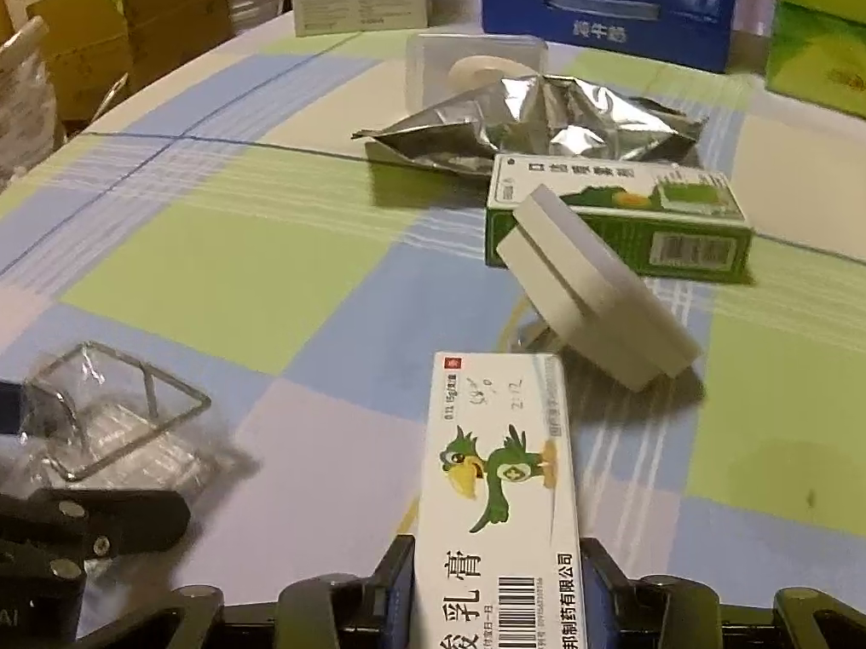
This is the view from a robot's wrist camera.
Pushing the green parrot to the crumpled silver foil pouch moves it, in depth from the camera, farther
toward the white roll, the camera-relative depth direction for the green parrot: farther
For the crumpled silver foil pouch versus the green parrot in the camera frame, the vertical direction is up.
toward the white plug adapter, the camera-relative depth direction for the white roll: closer
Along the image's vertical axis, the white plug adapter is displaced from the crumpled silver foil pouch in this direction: down.
